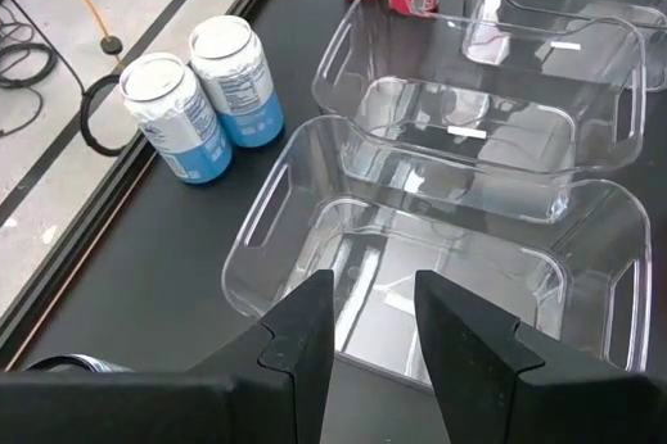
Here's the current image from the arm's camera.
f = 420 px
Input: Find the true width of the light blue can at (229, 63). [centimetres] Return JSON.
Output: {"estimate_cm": 5.9}
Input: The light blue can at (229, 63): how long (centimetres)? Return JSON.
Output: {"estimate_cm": 12.6}
